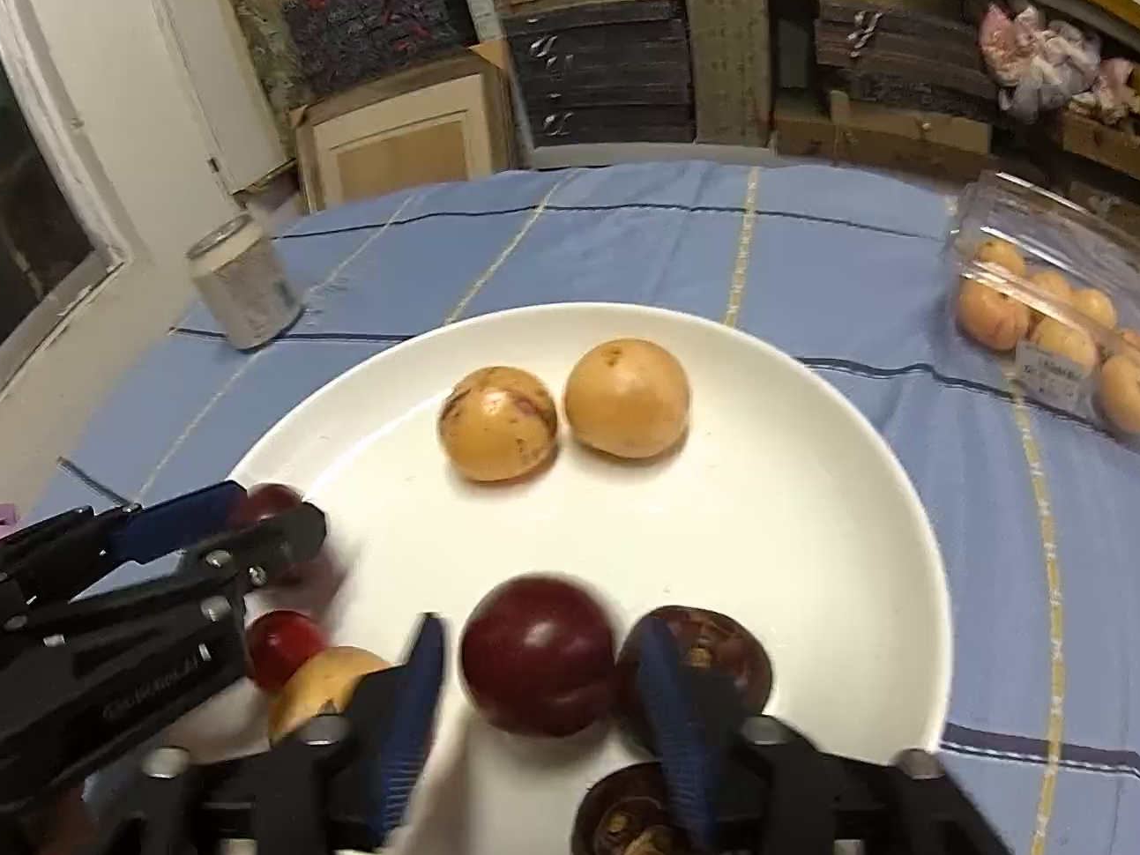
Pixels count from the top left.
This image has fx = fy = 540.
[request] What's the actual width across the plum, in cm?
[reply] about 3.4cm
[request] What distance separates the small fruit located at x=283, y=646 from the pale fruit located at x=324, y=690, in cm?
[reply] about 2.9cm
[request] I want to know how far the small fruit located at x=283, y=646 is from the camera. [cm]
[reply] about 15.0cm
